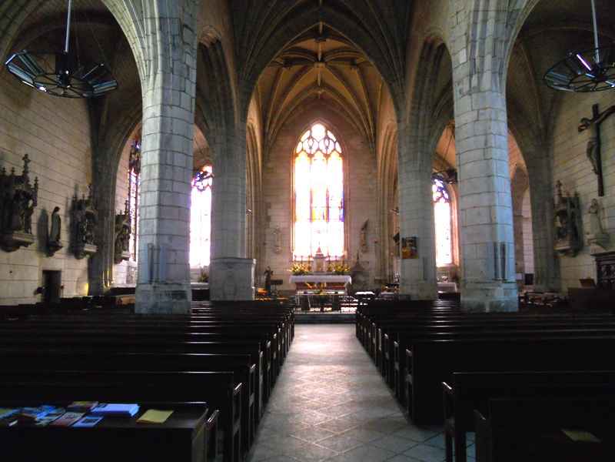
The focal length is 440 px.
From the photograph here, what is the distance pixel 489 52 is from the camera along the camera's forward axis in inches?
421

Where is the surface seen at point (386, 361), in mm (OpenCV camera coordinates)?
(1202, 1987, 6711)

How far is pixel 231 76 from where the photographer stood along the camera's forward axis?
16781mm

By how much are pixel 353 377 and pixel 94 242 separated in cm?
1471

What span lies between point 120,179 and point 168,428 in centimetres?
2041

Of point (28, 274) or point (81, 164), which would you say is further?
point (81, 164)

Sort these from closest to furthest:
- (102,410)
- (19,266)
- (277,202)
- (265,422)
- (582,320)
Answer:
(102,410) → (265,422) → (582,320) → (19,266) → (277,202)

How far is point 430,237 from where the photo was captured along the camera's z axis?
16.7 meters

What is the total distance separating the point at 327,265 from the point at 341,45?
12657 millimetres

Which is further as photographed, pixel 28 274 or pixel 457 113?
pixel 28 274

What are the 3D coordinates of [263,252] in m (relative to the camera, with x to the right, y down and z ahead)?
(-2.78, 1.33, 27.69)

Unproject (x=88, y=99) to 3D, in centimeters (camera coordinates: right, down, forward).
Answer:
(-908, -542, 1820)

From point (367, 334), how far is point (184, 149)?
5854mm

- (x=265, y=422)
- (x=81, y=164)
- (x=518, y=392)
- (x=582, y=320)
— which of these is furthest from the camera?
(x=81, y=164)

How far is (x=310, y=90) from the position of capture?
2750 centimetres

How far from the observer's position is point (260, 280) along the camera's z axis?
2698 cm

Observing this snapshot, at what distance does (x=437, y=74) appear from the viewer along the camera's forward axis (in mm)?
16438

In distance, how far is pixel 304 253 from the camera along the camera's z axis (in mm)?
28406

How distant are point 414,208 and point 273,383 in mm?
11989

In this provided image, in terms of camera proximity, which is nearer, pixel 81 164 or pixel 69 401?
pixel 69 401

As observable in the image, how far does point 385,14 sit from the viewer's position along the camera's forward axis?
1770 cm

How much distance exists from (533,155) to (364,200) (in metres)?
11.0

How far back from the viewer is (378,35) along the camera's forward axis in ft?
60.0
